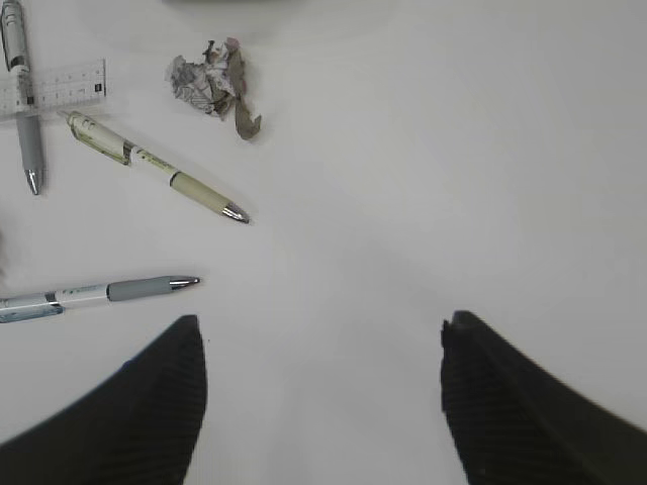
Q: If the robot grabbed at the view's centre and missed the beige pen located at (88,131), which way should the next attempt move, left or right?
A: Left.
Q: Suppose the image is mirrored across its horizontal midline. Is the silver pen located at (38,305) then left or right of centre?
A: Left.
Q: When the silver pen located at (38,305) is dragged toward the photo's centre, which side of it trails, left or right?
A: Left.
